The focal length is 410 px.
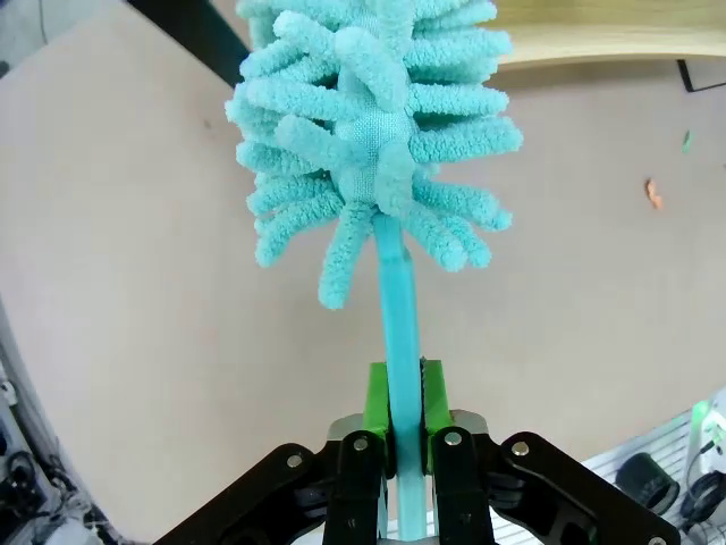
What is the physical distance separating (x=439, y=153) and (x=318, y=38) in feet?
0.155

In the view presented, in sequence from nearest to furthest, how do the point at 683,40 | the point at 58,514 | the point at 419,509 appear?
the point at 419,509 < the point at 683,40 < the point at 58,514

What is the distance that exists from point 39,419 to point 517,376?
6.333 feet

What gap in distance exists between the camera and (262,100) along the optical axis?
100 mm

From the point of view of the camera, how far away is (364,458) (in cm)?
10.0

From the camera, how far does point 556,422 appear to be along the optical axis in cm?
37.8

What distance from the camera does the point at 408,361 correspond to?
0.118 metres

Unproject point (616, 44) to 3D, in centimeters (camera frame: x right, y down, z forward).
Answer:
(24.6, -22.9, 30.2)

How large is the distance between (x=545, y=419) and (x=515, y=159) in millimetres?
257

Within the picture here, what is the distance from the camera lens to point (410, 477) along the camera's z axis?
0.120 meters

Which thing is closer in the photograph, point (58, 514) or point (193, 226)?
point (193, 226)

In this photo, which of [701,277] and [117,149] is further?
[701,277]

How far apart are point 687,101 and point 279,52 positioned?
0.444 meters

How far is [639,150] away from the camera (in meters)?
0.324

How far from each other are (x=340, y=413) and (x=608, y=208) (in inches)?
12.52

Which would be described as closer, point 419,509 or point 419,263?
point 419,509

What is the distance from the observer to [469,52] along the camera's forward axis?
10.3 cm

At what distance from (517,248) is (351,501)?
0.986 ft

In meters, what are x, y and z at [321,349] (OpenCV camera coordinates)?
(-0.038, 0.062, 0.358)

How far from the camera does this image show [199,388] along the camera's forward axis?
366 millimetres

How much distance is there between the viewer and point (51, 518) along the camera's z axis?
1.258 metres

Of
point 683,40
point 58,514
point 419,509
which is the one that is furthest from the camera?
point 58,514

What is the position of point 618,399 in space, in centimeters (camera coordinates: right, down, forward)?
(27.6, 13.1, 37.6)
